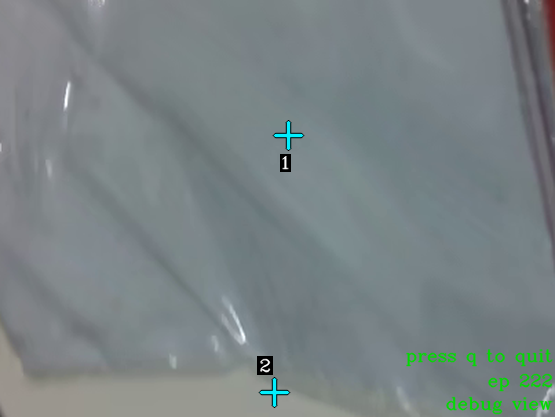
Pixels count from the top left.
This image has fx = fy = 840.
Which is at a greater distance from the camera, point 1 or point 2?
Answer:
point 2
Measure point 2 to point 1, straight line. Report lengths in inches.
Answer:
roughly 3.4 inches
